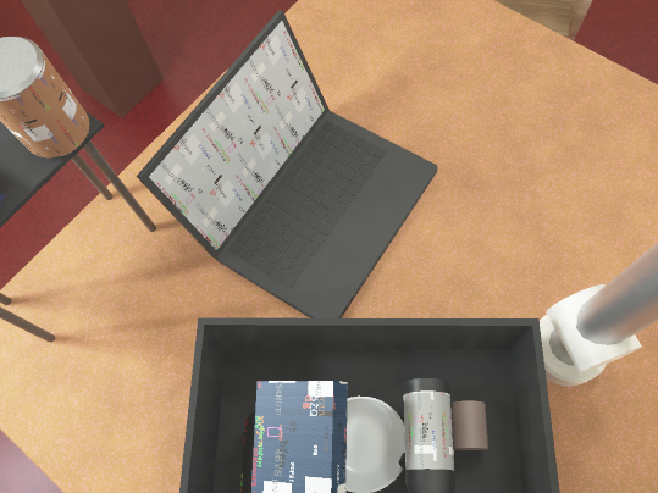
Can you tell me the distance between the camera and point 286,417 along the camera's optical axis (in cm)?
62.9

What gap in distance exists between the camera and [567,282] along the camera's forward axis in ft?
2.66

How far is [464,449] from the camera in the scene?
0.72m

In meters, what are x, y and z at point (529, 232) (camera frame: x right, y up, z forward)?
(0.293, 0.020, 0.845)

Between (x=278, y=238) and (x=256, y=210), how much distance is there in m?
0.06

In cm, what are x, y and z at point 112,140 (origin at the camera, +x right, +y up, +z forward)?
(-61.5, 30.1, 167.6)

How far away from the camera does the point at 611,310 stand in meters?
0.58

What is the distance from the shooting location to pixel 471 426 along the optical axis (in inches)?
27.40

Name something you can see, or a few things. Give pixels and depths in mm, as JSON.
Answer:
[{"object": "laptop", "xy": [286, 179], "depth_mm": 887}, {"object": "cylinder", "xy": [469, 426], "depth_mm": 697}, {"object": "bottle", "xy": [429, 452], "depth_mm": 635}]

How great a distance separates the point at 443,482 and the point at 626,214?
491 mm

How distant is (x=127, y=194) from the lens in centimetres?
77.7

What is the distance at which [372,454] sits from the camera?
0.73m

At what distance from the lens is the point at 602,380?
75.6cm

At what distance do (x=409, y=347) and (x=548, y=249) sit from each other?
0.25 meters

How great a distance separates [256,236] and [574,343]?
45.0 cm
